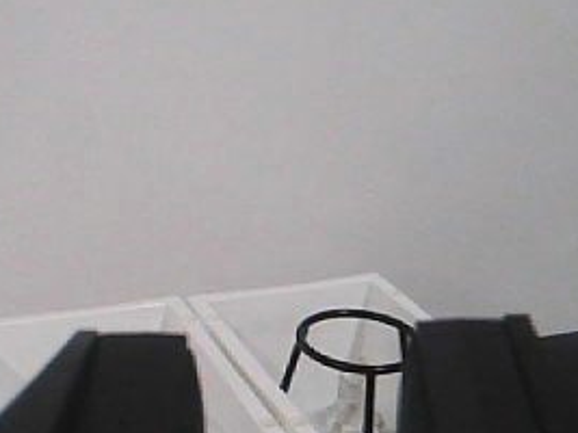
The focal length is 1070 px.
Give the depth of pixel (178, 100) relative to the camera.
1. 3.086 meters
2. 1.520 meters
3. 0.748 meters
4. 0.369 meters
3
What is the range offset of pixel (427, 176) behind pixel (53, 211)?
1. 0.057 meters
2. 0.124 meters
2
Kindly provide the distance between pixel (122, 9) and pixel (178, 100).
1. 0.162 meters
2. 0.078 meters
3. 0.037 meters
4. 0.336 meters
2
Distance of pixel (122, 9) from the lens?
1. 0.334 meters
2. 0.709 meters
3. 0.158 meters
2
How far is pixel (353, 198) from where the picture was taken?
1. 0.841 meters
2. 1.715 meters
1
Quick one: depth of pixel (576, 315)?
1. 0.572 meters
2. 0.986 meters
2
